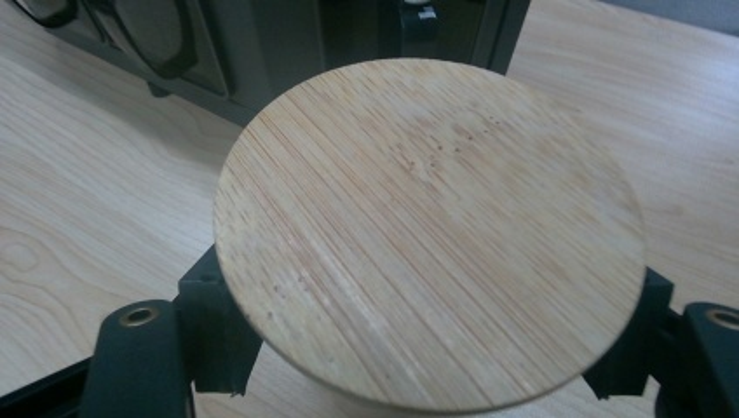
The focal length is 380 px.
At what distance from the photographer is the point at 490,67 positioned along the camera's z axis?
21.7 centimetres

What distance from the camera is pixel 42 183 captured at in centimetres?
22.7

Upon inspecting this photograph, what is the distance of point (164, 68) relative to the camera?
215 mm

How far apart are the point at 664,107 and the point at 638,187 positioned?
0.093 metres

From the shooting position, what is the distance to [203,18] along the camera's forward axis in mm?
179

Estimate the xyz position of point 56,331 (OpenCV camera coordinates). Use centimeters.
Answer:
(-14.7, 5.8, 17.7)

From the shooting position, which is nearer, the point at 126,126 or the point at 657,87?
the point at 126,126

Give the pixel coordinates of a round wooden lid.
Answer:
(427, 230)

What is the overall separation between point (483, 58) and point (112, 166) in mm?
233

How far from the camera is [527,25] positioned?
342 mm

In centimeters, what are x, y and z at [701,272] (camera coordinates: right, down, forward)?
(17.9, 3.4, 20.2)

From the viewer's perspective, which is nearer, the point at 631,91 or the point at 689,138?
the point at 689,138

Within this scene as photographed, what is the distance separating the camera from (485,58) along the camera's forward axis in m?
0.211

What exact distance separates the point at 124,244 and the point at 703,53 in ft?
1.510

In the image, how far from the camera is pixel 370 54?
0.194m

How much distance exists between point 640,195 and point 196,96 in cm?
28.7

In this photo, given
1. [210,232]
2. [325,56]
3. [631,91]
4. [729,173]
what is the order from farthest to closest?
[631,91], [729,173], [210,232], [325,56]

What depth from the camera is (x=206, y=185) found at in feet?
0.749
